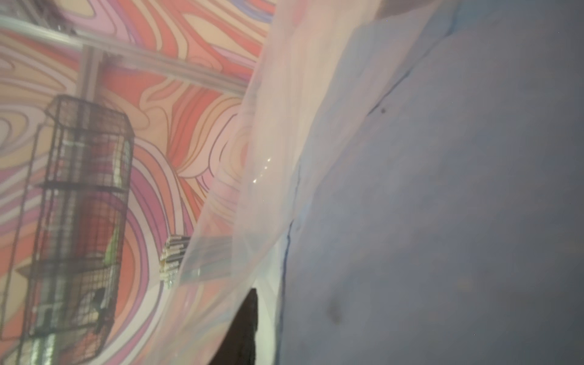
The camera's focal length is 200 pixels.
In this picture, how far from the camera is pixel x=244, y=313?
About 8.5 cm.

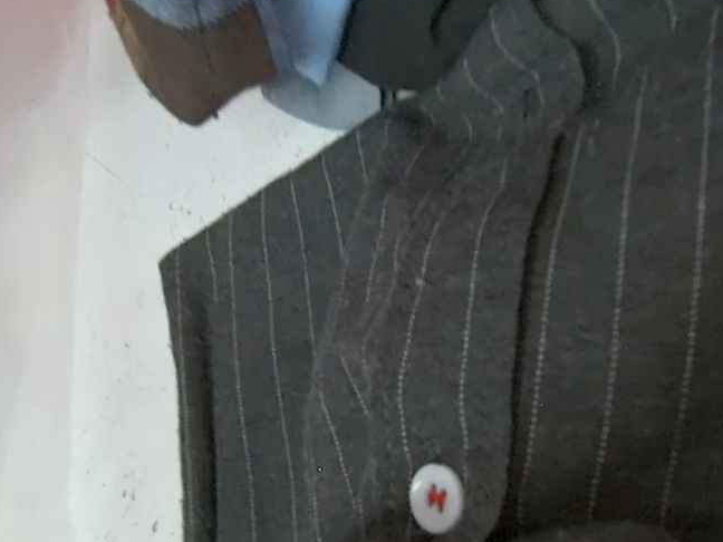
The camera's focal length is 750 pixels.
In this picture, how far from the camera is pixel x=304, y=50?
About 19.9 cm.

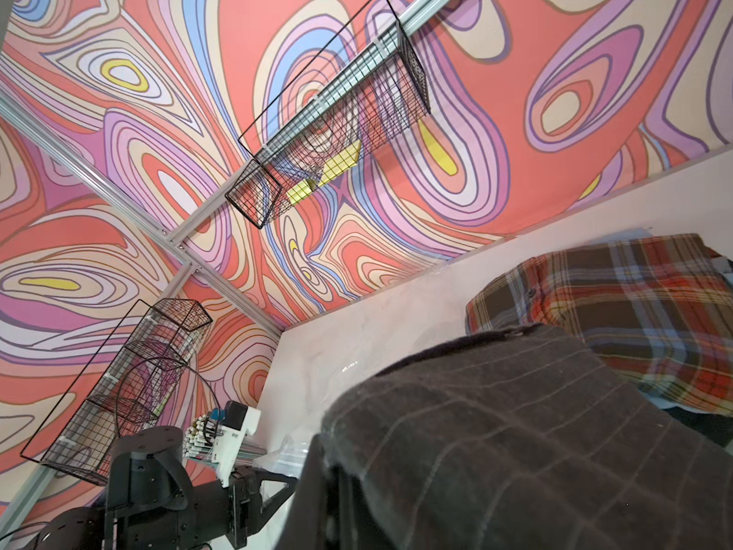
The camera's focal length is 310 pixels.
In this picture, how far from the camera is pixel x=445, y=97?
About 58.0 cm.

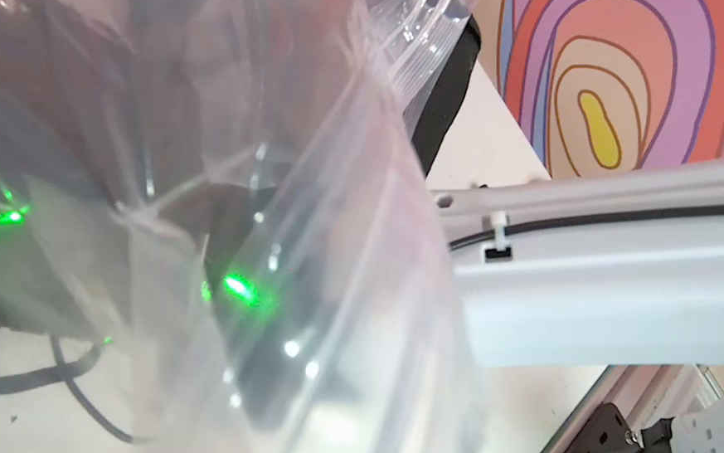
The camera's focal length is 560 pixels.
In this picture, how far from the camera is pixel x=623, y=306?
About 18.2 cm.

